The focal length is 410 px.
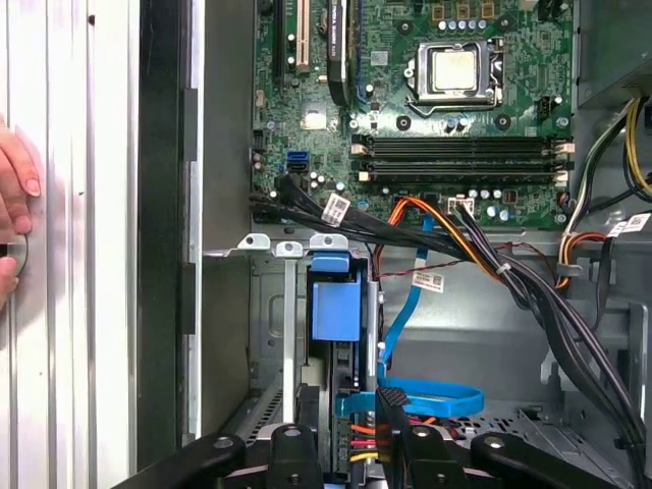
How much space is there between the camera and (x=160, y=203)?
173mm

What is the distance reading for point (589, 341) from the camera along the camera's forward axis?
0.222 meters

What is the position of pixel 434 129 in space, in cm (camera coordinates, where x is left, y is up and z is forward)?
(-8.6, 9.4, 31.3)

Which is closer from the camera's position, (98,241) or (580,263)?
(580,263)

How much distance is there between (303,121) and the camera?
324mm

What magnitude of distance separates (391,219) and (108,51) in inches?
11.95

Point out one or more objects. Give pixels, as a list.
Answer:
- looped blue data cable (433,395)

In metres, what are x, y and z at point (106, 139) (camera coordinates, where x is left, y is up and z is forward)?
(0.199, 0.102, 0.366)

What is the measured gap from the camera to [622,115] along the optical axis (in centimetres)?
29.0

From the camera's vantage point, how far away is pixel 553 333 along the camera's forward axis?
0.723 ft

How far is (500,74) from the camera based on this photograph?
1.003 feet

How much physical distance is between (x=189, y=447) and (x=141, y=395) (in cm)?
8.6

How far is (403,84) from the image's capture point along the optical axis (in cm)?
31.5

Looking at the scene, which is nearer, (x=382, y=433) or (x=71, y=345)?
(x=382, y=433)

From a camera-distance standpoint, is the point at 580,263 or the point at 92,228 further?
the point at 92,228

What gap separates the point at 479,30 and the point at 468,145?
9.0cm

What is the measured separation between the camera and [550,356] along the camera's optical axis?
265 millimetres

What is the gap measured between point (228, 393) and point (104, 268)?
0.184m
